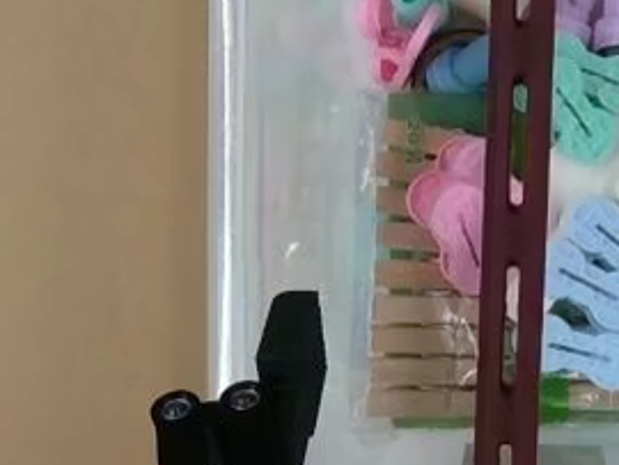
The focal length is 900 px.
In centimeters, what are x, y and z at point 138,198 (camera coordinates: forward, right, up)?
(50.8, -9.0, 1.9)

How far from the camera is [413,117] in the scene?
40.6cm

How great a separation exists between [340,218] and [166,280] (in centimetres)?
12.6

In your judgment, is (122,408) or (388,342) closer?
(388,342)

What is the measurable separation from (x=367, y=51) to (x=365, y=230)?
84 millimetres

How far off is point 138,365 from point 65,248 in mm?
76

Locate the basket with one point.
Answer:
(246, 134)

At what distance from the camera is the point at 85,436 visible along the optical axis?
0.527 meters

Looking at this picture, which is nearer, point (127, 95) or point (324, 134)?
point (324, 134)

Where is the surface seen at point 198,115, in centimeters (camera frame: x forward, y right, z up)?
(49.6, -5.8, 6.3)

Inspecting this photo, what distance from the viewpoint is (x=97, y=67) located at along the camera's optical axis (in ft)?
1.665

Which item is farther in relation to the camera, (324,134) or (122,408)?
(122,408)

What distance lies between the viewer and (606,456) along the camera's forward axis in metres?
0.403

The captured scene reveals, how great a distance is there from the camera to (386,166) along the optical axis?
0.406 metres

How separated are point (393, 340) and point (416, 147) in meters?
0.087

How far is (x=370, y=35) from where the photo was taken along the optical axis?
1.372 ft

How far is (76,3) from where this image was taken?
50.7 cm

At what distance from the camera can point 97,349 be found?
52.1cm
